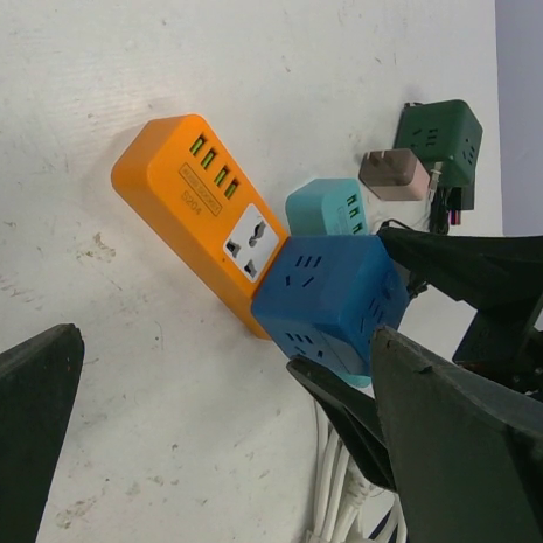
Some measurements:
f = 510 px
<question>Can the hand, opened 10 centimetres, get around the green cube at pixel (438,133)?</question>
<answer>Yes</answer>
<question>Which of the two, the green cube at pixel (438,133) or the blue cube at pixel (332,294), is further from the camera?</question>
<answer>Comparing the blue cube at pixel (332,294) and the green cube at pixel (438,133), the more distant object is the green cube.</answer>
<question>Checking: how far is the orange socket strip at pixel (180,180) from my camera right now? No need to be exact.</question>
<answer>From the lens, the orange socket strip at pixel (180,180) is about 0.25 metres away.</answer>
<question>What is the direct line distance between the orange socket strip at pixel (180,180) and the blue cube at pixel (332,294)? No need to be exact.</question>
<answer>From the orange socket strip at pixel (180,180) to the blue cube at pixel (332,294) it is 0.10 metres.</answer>
